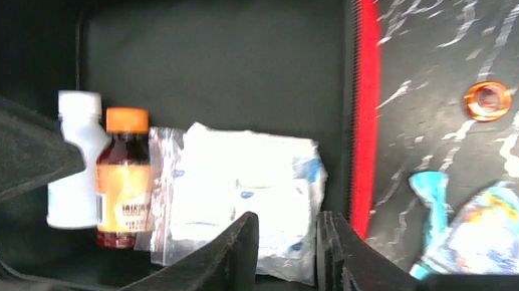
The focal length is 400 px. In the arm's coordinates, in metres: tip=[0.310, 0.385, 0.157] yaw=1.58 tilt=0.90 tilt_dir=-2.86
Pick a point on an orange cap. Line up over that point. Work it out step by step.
Orange cap: pixel (121, 119)
Where the gripper would land: (352, 194)
Error right in the image ≈ -0.158 m
Error up in the image ≈ 0.051 m
Image right, in the arm's axes = (cos(yaw), sin(yaw)) = (cos(1.58), sin(1.58)) = (-0.009, 1.000)
Image up, in the arm's axes = (-sin(yaw), cos(yaw)) = (-1.000, -0.009)
Move = error right × image right + error up × image up = -0.158 × (-0.009, 1.000) + 0.051 × (-1.000, -0.009) = (-0.050, -0.158) m
New position = tip + move = (0.310, 0.385) + (-0.050, -0.158) = (0.260, 0.227) m
Length of the move = √((-0.050)² + (-0.158)²) = 0.166 m
Lined up before moving (within 0.02 m)? 0.166 ≥ 0.02, so no
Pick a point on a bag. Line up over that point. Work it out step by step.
Bag: pixel (242, 29)
Where the gripper would land: (352, 194)
Error right in the image ≈ -0.080 m
Error up in the image ≈ 0.119 m
Image right, in the arm's axes = (cos(yaw), sin(yaw)) = (cos(1.58), sin(1.58)) = (-0.009, 1.000)
Image up, in the arm's axes = (-sin(yaw), cos(yaw)) = (-1.000, -0.009)
Move = error right × image right + error up × image up = -0.080 × (-0.009, 1.000) + 0.119 × (-1.000, -0.009) = (-0.118, -0.081) m
New position = tip + move = (0.310, 0.385) + (-0.118, -0.081) = (0.192, 0.304) m
Length of the move = √((-0.118)² + (-0.081)²) = 0.143 m
Lined up before moving (within 0.02 m)? 0.143 ≥ 0.02, so no
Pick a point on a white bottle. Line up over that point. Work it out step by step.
White bottle: pixel (70, 195)
Where the gripper would land: (352, 194)
Error right in the image ≈ -0.198 m
Error up in the image ≈ -0.003 m
Image right, in the arm's axes = (cos(yaw), sin(yaw)) = (cos(1.58), sin(1.58)) = (-0.009, 1.000)
Image up, in the arm's axes = (-sin(yaw), cos(yaw)) = (-1.000, -0.009)
Move = error right × image right + error up × image up = -0.198 × (-0.009, 1.000) + (-0.003) × (-1.000, -0.009) = (0.005, -0.198) m
New position = tip + move = (0.310, 0.385) + (0.005, -0.198) = (0.315, 0.187) m
Length of the move = √(0.005² + (-0.198)²) = 0.198 m
Lined up before moving (within 0.02 m)? 0.198 ≥ 0.02, so no
